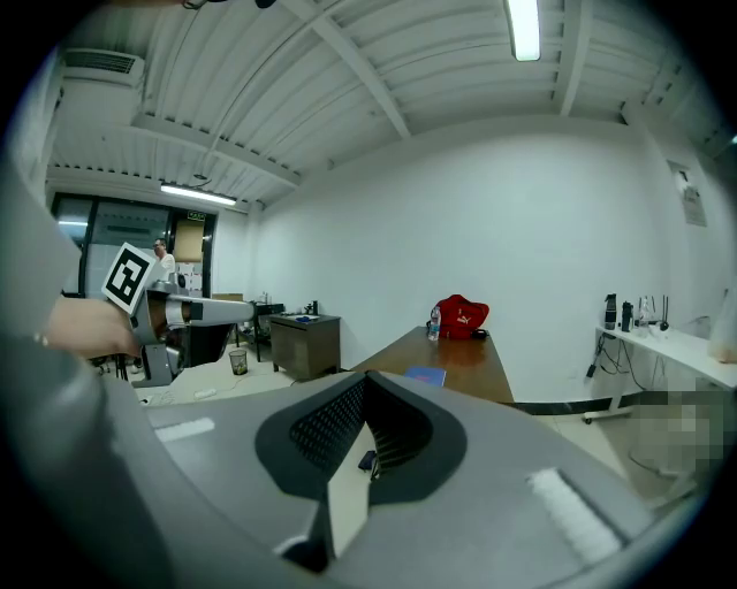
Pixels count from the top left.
Prompt: What is the depth value of the notebook?
Response: ~0.58 meters

Prompt: Please tell me the depth of the spot at pixel (x=215, y=272) as seen from the camera.
Response: ~2.73 meters

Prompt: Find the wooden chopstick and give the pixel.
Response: I don't see a wooden chopstick.

